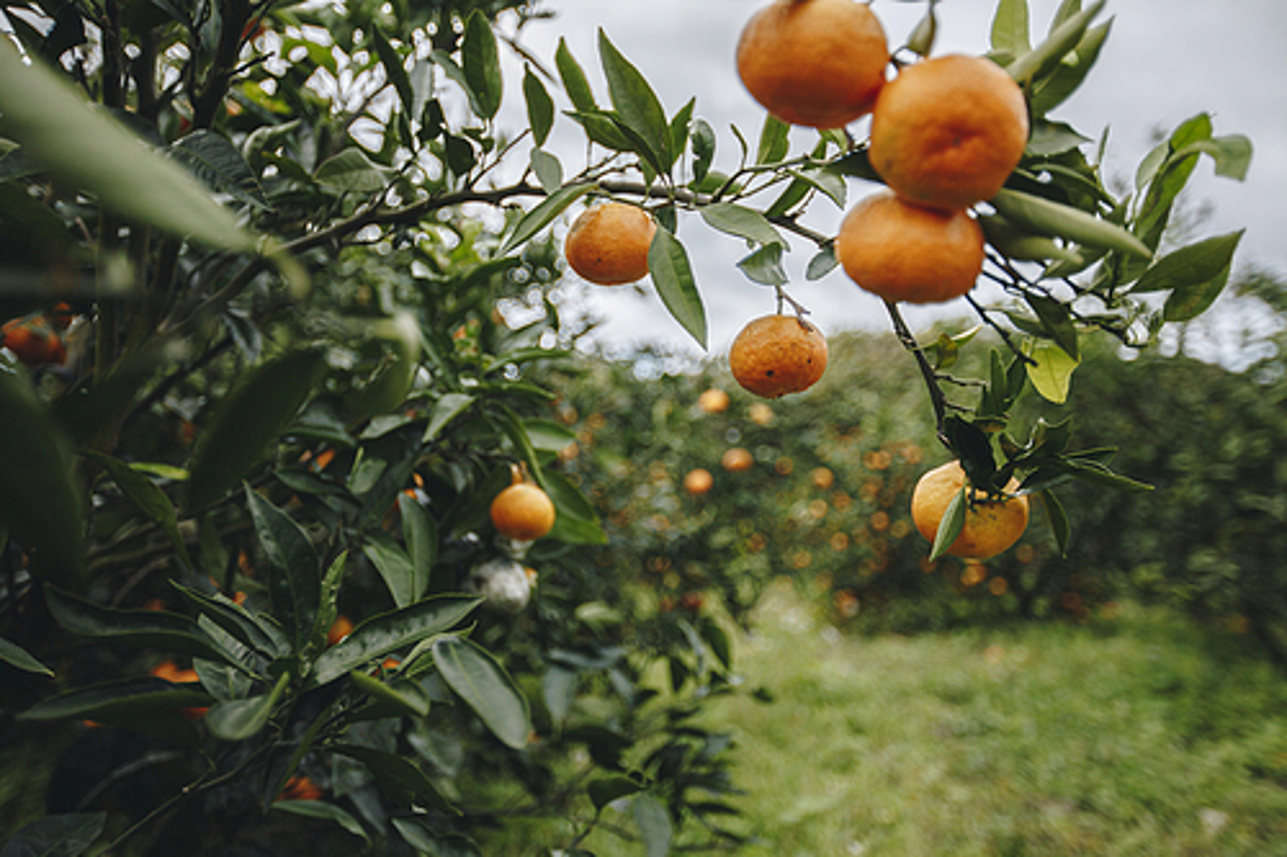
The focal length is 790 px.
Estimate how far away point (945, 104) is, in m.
0.292
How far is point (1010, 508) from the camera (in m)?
0.425
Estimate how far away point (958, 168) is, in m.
0.297
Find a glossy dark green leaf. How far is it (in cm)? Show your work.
Pixel: (117, 701)
Edge pixels: (19, 716), (207, 693)
Size in the image = √((207 − 19)² + (716 − 693)²) = 189 px
True size ≈ 8.8 cm
Depth = focal length × true size / size in the image = 790 × 8.8 / 189 = 36.8 cm
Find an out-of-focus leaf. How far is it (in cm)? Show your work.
Pixel: (392, 634)
Edge pixels: (312, 675), (480, 598)
Size in the image = √((480 − 312)² + (675 − 598)²) = 185 px
True size ≈ 9.7 cm
Depth = focal length × true size / size in the image = 790 × 9.7 / 185 = 41.4 cm
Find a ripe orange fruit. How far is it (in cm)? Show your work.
Pixel: (948, 132)
Edge pixels: (884, 178), (1015, 83)
Size in the image = √((1015 − 884)² + (178 − 83)²) = 162 px
True size ≈ 6.2 cm
Depth = focal length × true size / size in the image = 790 × 6.2 / 162 = 30.2 cm
